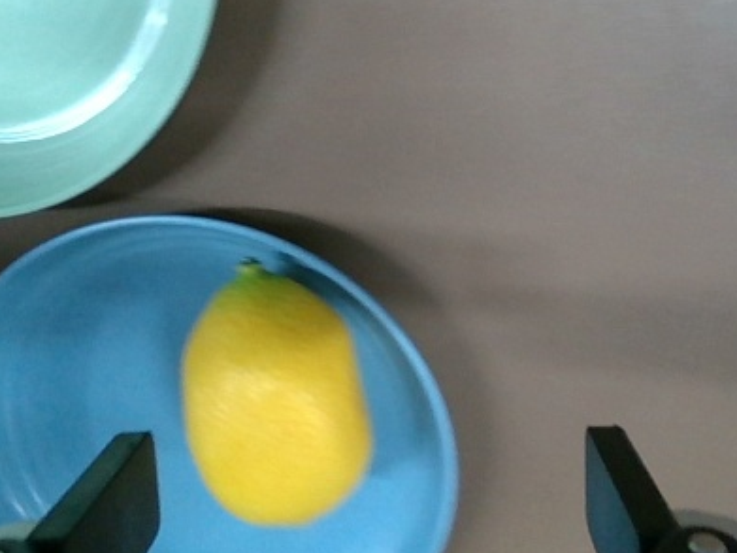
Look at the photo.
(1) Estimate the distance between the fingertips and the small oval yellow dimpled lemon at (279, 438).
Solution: About 7.8 cm.
